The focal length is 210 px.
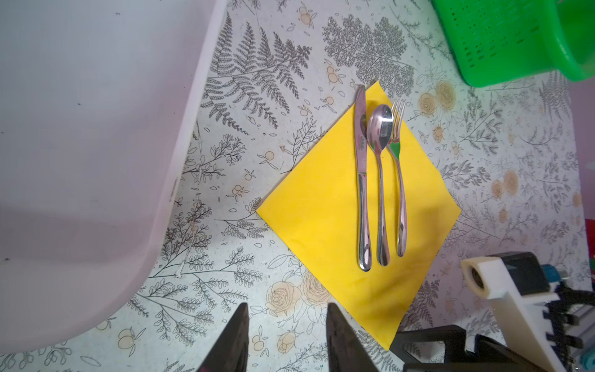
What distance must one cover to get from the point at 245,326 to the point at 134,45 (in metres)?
0.201

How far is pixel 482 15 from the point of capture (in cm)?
24.2

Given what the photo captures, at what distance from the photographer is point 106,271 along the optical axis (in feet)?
0.486

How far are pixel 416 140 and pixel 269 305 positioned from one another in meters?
0.247

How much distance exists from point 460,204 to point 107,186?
39.1 cm

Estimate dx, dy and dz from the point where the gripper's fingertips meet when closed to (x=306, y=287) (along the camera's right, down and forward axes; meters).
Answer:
(0.018, 0.033, 0.108)

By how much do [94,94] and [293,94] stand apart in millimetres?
157

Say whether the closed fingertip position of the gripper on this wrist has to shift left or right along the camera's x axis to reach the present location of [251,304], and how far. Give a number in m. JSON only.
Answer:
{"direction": "left", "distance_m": 0.032}

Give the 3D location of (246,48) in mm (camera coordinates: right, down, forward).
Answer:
(-39, -126, 191)

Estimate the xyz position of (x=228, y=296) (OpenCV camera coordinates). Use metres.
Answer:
(-0.051, 0.081, 0.177)

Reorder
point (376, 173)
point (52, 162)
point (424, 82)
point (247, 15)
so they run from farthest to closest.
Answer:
1. point (424, 82)
2. point (376, 173)
3. point (247, 15)
4. point (52, 162)

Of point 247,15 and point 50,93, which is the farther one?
point 247,15

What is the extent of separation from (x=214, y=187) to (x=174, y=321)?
0.338 feet

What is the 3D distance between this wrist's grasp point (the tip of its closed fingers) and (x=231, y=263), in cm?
9.8

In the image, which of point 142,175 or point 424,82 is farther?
point 424,82

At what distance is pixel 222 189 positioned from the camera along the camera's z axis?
178 mm

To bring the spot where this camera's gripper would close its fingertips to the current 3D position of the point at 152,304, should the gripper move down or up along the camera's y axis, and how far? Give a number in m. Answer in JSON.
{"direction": "down", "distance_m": 0.027}

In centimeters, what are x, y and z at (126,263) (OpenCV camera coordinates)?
(-11.9, 4.7, 15.3)

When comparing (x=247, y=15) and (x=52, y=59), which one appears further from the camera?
(x=247, y=15)

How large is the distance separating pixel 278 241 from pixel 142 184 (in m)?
0.118

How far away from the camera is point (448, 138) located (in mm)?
283

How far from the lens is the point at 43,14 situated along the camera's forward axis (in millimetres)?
143

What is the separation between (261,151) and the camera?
192mm

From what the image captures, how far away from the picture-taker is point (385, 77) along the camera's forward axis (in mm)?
248

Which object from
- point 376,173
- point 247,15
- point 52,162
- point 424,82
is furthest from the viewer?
point 424,82

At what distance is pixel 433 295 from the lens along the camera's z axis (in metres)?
0.262

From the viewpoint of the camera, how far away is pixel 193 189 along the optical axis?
0.171 meters
